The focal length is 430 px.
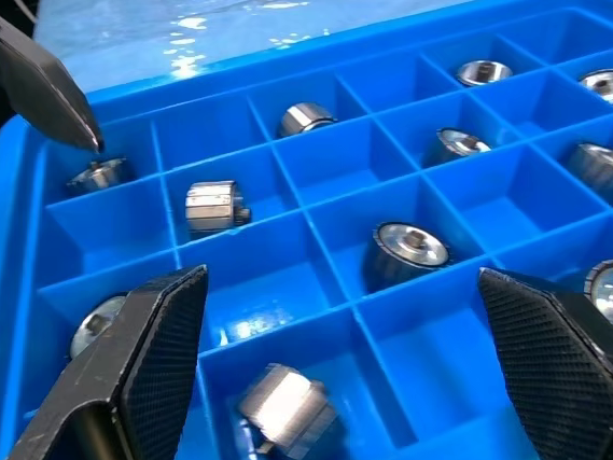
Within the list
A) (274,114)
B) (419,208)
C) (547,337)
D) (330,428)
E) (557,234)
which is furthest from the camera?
(274,114)

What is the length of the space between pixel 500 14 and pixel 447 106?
0.078 meters

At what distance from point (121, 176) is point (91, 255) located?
0.146 ft

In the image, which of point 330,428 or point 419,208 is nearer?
point 330,428

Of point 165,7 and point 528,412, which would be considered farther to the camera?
point 165,7

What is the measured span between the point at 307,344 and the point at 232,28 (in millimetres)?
356

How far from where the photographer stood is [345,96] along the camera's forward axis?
24.0 cm

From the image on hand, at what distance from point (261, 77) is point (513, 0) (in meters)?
0.156

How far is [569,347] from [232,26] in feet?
1.379

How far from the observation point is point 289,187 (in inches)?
7.72

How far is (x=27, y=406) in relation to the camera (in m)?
0.121

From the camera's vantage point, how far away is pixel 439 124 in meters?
0.233

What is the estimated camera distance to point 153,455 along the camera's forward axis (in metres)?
0.066

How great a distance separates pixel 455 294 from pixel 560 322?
0.310ft

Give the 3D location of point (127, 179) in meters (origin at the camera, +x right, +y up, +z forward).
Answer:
(-0.095, 0.027, 0.223)

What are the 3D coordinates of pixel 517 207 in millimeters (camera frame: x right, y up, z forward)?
(103, 11, 210)

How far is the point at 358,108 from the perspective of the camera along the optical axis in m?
0.231

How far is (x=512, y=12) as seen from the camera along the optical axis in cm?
25.7

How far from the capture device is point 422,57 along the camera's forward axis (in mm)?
252

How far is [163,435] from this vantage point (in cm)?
7.0

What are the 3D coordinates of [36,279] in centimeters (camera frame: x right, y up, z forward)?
(-10.0, -1.8, 15.3)

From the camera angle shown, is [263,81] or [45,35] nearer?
[263,81]

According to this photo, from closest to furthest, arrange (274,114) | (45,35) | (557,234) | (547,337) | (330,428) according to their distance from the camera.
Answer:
(547,337) < (330,428) < (557,234) < (274,114) < (45,35)
